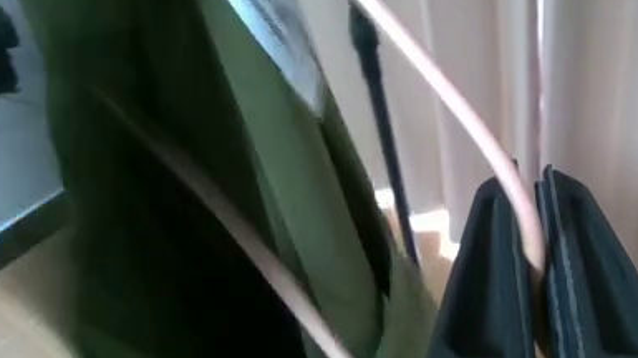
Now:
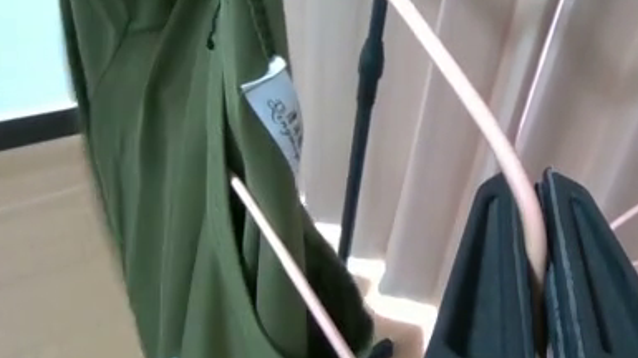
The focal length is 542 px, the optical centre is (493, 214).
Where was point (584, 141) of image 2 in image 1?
[613, 36]
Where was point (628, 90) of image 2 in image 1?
out of view
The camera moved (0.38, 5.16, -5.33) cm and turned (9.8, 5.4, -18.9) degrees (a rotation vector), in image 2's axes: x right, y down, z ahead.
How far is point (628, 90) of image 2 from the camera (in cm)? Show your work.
Match in image 1: out of view, so can't triangulate
Estimated depth: about 77.8 cm
